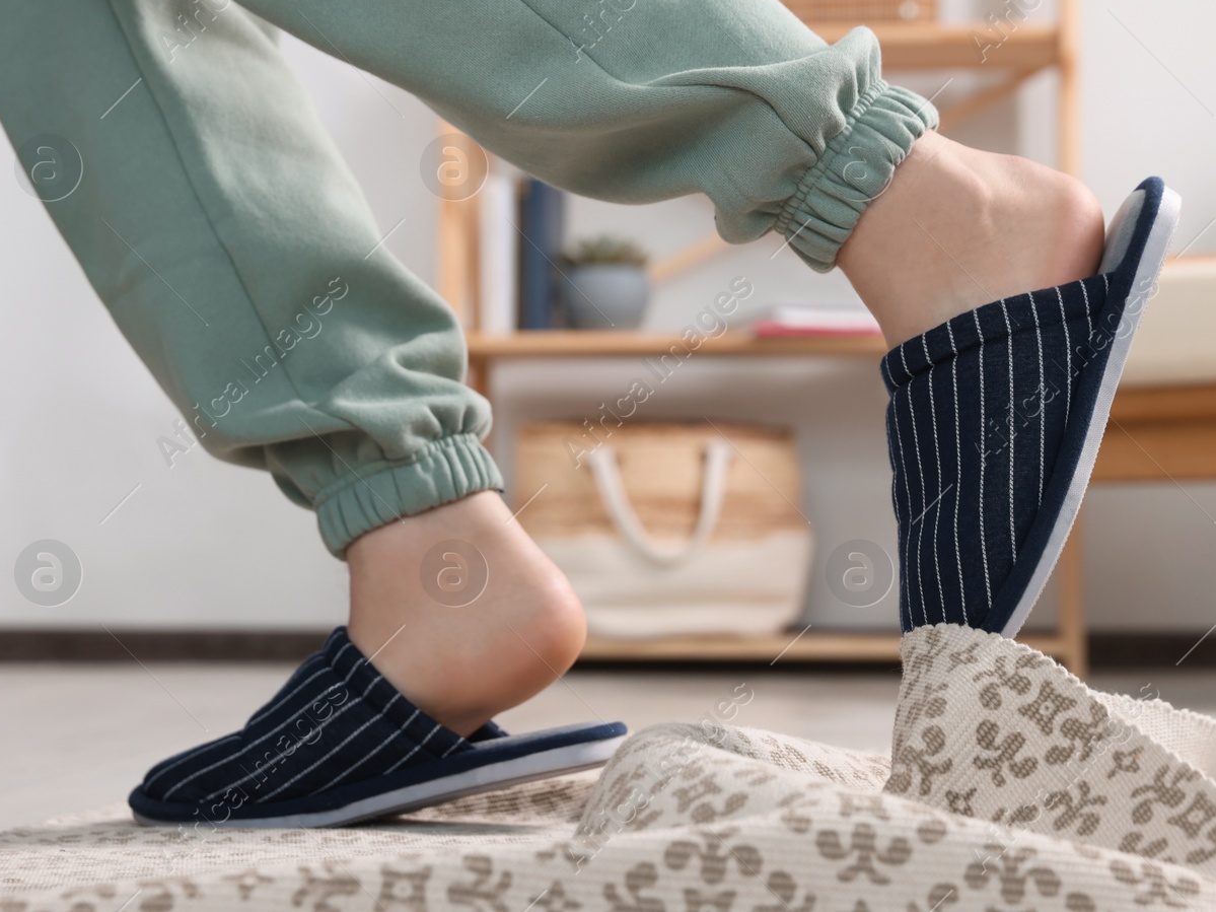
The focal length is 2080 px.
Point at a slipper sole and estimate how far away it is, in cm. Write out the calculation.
Position in the image: (411, 782)
Opposite edges: (138, 822), (621, 744)
Apparent span = sqrt((621 - 138)**2 + (822 - 744)**2) = 489 px
Actual span ~ 25.5 cm
Depth = focal length * actual span / apparent span = 2080 * 25.5 / 489 = 108.5 cm
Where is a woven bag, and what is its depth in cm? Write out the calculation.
Position in the image: (669, 527)
Opposite edges: (516, 481), (808, 562)
Apparent span = sqrt((808 - 516)**2 + (562 - 481)**2) = 303 px
Actual span ~ 35.2 cm
Depth = focal length * actual span / apparent span = 2080 * 35.2 / 303 = 241.6 cm
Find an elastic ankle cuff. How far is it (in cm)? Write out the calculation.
Position in the image: (403, 489)
Opposite edges: (320, 521), (491, 457)
Apparent span = sqrt((491 - 320)**2 + (521 - 457)**2) = 183 px
Actual span ~ 9.6 cm
Depth = focal length * actual span / apparent span = 2080 * 9.6 / 183 = 109.1 cm
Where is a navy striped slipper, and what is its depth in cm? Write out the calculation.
Position in the image: (353, 754)
Opposite edges: (148, 773), (625, 729)
Apparent span = sqrt((625 - 148)**2 + (773 - 729)**2) = 479 px
Actual span ~ 25.1 cm
Depth = focal length * actual span / apparent span = 2080 * 25.1 / 479 = 109.0 cm
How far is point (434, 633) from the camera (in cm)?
109.1
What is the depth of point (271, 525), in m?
2.789
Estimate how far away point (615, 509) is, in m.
2.382
